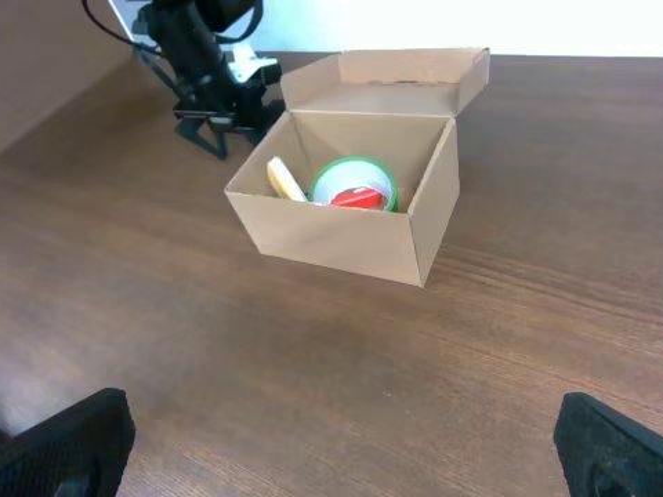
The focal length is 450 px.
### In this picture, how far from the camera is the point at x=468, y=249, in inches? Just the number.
17.4

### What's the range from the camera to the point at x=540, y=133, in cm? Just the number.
52.6

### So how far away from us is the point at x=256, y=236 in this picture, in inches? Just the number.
19.3

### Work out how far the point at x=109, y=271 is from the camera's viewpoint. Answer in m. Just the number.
0.562

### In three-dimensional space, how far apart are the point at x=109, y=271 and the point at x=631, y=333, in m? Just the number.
0.558

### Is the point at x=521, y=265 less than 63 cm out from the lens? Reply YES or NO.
YES

